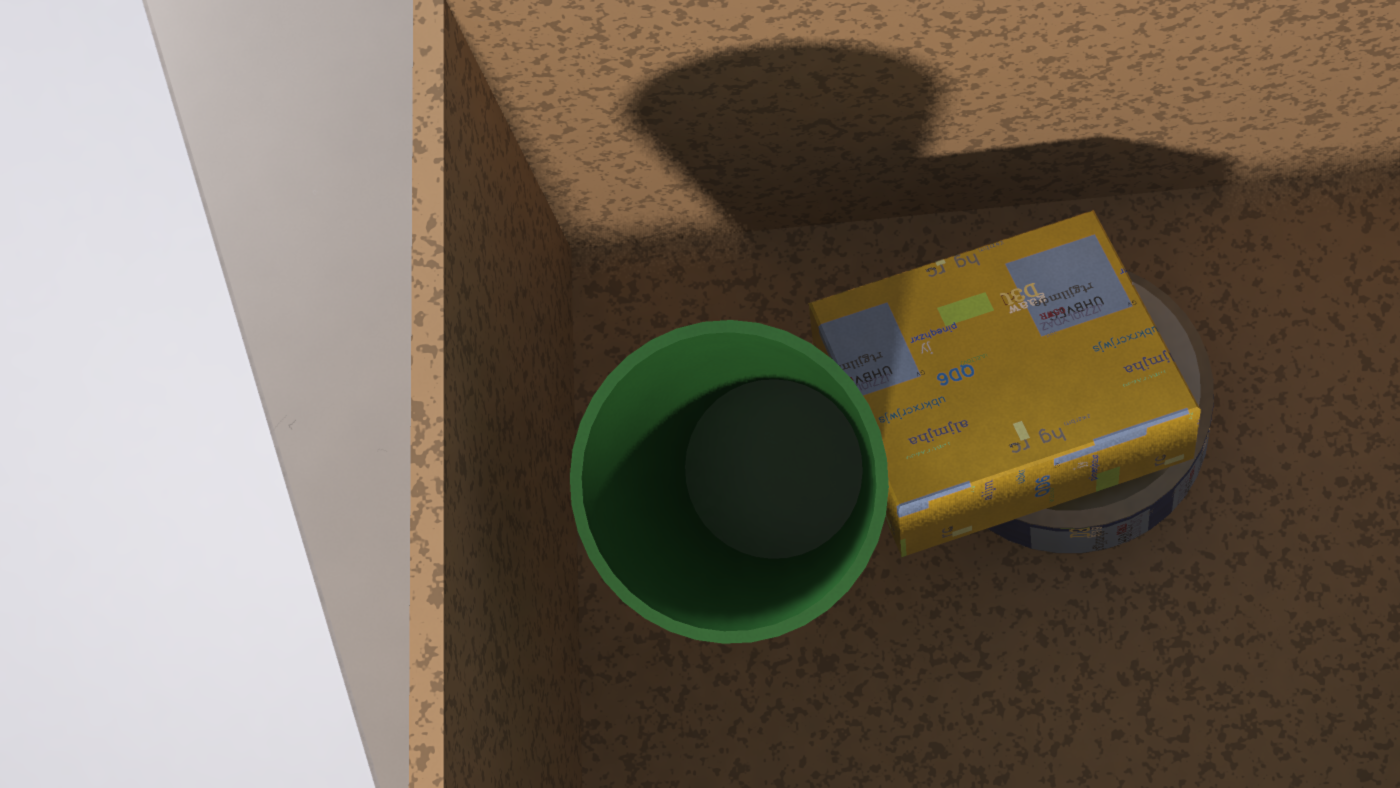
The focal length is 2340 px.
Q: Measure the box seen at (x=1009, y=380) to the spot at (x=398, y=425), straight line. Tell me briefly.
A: I get 214 millimetres.
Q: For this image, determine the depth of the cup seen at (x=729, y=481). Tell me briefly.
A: Estimated at 649 millimetres.
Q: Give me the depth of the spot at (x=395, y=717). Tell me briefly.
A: Its depth is about 728 millimetres.
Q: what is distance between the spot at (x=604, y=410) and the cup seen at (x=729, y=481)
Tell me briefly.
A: I get 76 millimetres.
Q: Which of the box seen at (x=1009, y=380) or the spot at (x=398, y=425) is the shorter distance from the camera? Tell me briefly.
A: The box seen at (x=1009, y=380), it seems.
